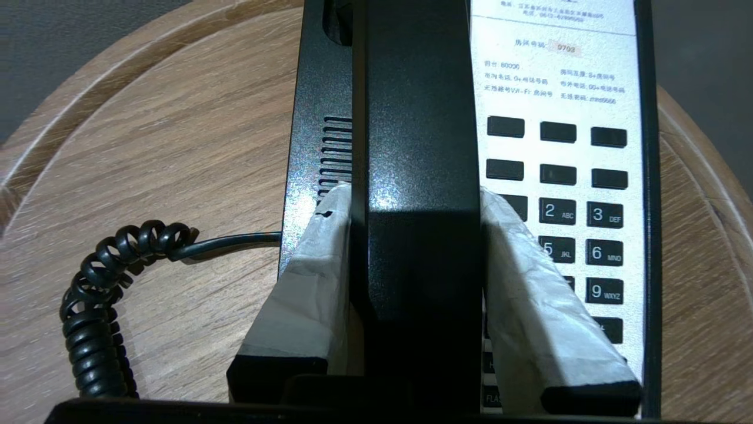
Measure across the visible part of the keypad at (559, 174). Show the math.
Physical size ≈ 1.6 cm
Edge pixels: (540, 173), (576, 176)
Size in pixels = √((576 - 540)² + (176 - 173)²) = 36 px
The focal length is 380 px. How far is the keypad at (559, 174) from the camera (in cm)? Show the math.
Distance from the camera = focal length × physical size / size in pixels = 380 × 1.6 / 36 = 16.9 cm
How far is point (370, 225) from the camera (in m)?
0.092
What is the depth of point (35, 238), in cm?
18.1
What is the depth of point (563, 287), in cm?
7.4
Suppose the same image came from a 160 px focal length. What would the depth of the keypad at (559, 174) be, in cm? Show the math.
Distance from the camera = focal length × physical size / size in pixels = 160 × 1.6 / 36 = 7.1 cm
